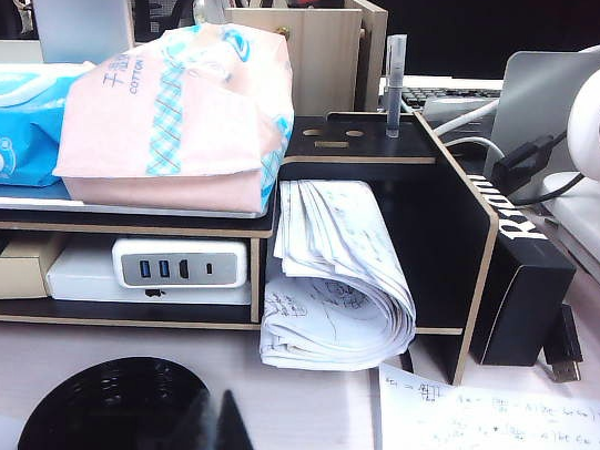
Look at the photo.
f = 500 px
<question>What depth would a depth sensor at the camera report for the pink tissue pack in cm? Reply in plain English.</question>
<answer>Somewhere near 26.4 centimetres.</answer>
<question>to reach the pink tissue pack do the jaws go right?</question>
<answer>nope</answer>
